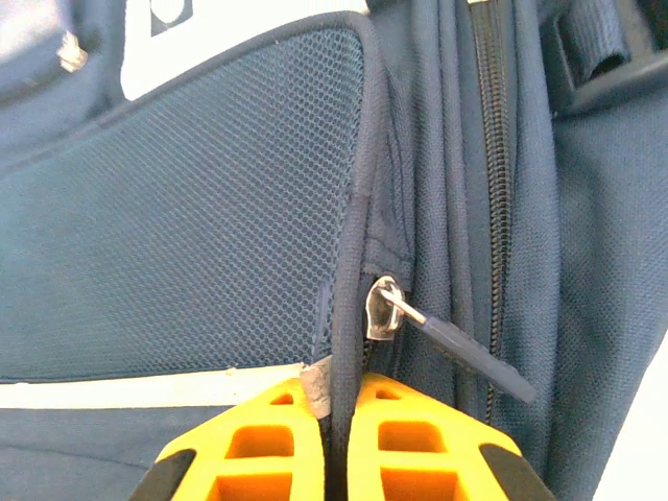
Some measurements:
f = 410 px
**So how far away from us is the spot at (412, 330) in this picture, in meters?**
0.103 meters.

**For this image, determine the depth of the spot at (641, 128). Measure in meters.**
0.106 meters.

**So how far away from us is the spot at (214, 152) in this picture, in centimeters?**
12.3 centimeters.

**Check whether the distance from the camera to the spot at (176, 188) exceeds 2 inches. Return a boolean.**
True

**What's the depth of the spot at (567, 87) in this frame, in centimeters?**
11.4 centimeters.

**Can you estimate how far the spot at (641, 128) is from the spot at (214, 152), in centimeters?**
11.8 centimeters.

